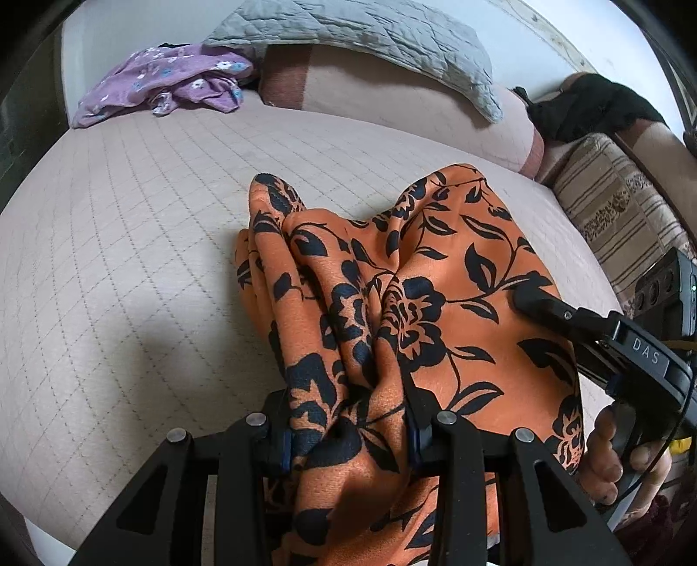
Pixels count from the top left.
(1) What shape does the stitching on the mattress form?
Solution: Diamonds
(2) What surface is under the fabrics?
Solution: They are on a pale, quilted surface that looks like a mattress.
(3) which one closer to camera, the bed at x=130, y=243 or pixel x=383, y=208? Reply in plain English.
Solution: Of the bed at x=130, y=243 and pixel x=383, y=208, the camera is closer to the bed at x=130, y=243.
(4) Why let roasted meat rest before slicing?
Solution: Resting helps the meat keep its juices when it is cut.
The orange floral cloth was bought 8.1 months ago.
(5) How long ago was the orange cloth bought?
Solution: 8.1 months ago
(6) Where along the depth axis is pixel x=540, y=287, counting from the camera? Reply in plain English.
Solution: The estimated depth of pixel x=540, y=287 from the camera is 149 mm.
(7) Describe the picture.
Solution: A gripper holds up an orange cloth with a black floral pattern over a pale quilted bed, with pillows and other fabrics at the back and a hand holding a second gripper on the right.
